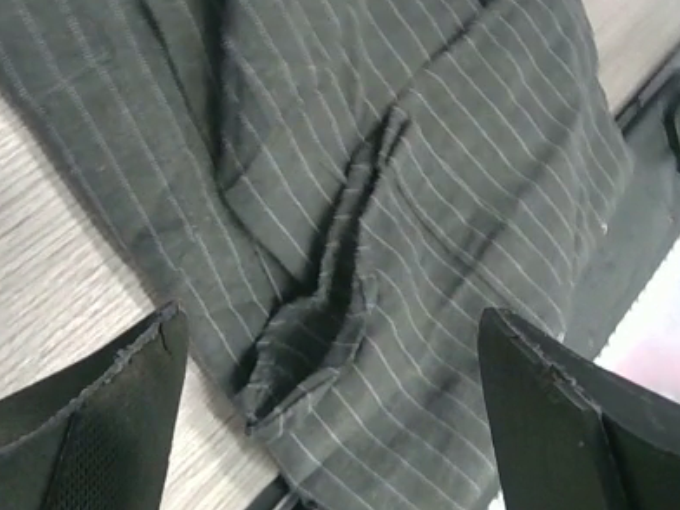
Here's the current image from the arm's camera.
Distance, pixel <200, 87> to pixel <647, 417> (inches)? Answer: 8
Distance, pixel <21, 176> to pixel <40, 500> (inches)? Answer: 7
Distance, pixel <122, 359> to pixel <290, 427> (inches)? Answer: 6
